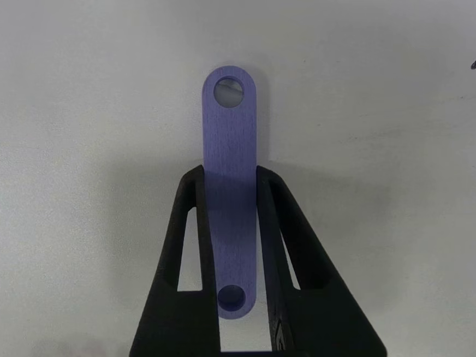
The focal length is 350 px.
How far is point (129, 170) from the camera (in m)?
0.127
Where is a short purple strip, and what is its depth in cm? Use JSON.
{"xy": [228, 136], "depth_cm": 11.1}
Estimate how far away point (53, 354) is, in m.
0.139
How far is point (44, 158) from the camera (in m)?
0.127
